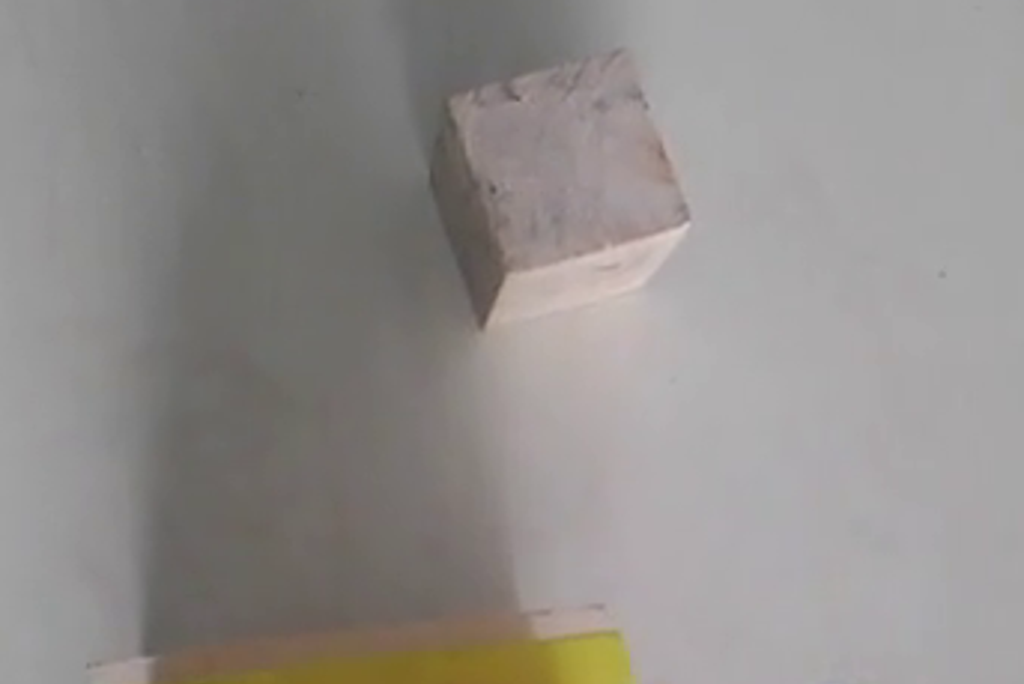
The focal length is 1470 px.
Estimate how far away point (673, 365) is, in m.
0.324
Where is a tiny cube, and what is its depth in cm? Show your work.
Pixel: (556, 189)
Edge pixels: (527, 75), (587, 300)
Apparent span = √((587 − 527)² + (300 − 75)²) = 233 px
True span ≈ 4.9 cm
Distance from the camera = focal length × true span / apparent span = 1470 × 4.9 / 233 = 30.9 cm
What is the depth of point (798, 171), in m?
0.337
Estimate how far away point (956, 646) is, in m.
0.314
